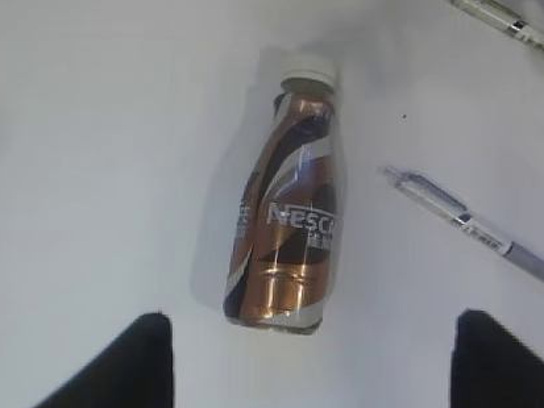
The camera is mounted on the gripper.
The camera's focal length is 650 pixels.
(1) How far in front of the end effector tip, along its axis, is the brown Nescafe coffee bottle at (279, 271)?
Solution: Still 20.8 centimeters.
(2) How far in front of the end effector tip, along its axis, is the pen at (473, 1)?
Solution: Still 35.1 centimeters.
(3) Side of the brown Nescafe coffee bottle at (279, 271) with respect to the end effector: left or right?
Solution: Left for the brown Nescafe coffee bottle at (279, 271).
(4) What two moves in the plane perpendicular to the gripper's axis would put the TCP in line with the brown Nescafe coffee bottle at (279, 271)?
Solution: You'd move 1.6 centimeters left and 9.5 centimeters down.
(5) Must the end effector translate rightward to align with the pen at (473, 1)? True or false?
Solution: true
